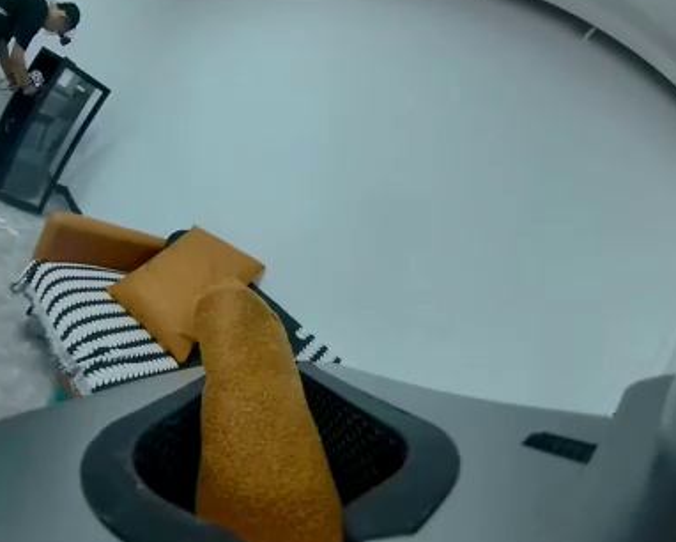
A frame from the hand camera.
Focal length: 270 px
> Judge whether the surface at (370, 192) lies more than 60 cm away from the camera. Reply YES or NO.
YES
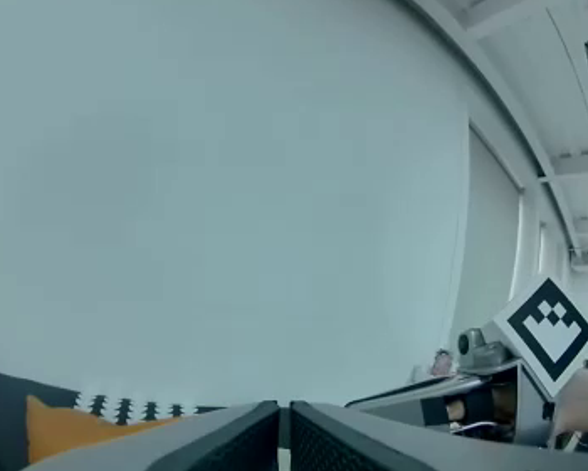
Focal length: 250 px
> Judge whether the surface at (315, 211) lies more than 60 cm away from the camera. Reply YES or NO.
YES
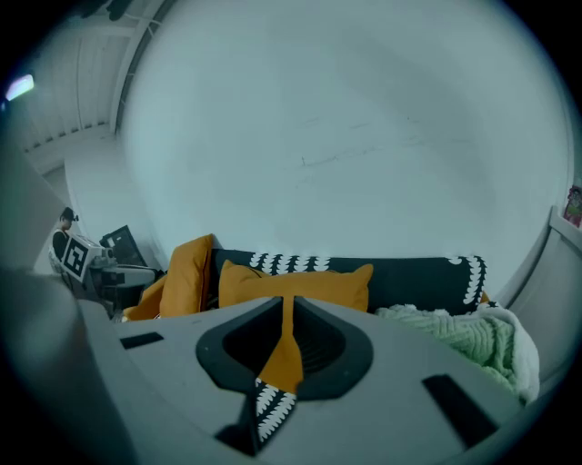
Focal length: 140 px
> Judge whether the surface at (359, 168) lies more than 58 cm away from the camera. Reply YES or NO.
NO
